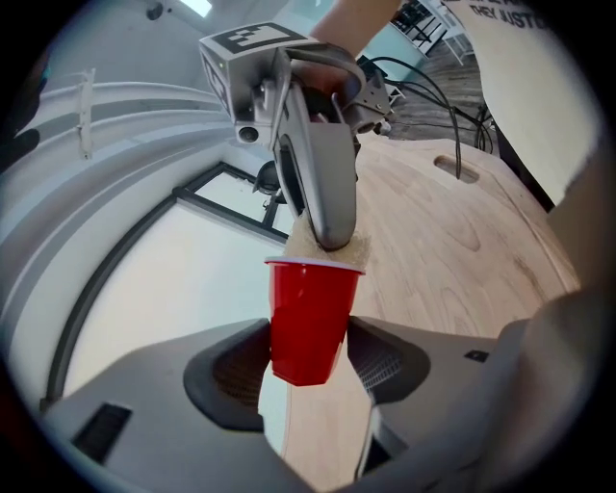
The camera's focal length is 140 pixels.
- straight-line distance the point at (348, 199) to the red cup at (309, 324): 7.1 centimetres.
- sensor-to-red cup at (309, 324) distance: 7.0 centimetres.
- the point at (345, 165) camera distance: 7.3 centimetres.
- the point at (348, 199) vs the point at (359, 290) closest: The point at (348, 199).
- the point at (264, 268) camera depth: 109.5 centimetres.
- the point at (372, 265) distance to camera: 30.8 centimetres.
